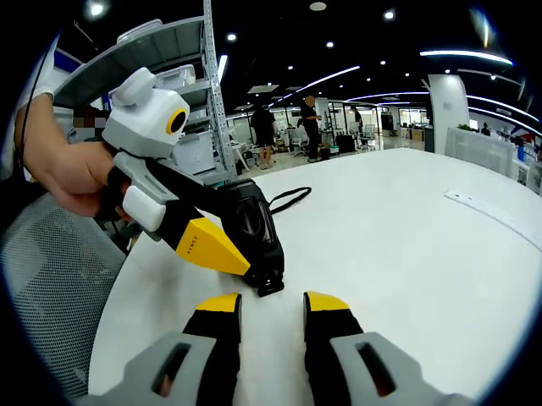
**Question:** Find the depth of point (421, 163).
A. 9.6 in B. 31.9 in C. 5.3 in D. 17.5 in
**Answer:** D.

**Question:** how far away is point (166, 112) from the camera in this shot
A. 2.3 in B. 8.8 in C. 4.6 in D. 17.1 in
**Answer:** C.

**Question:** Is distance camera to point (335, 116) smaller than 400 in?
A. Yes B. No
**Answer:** A.

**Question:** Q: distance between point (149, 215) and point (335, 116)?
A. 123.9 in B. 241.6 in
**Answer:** B.

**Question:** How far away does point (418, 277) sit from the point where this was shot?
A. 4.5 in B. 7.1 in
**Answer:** A.

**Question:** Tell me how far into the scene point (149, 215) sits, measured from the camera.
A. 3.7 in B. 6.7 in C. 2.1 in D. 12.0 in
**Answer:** A.

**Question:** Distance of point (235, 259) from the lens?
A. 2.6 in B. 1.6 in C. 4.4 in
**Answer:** C.

